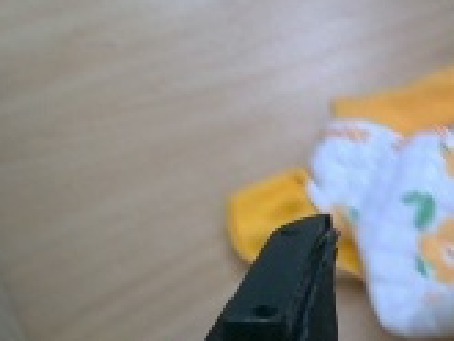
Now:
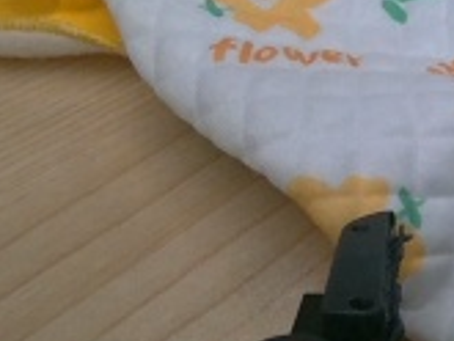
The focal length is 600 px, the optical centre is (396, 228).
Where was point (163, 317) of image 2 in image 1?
hidden
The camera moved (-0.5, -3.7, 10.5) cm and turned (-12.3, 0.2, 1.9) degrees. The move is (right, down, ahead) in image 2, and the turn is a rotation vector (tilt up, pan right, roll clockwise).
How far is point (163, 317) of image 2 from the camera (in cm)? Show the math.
Match in image 1: hidden, so can't triangulate
Depth ≈ 12.0 cm
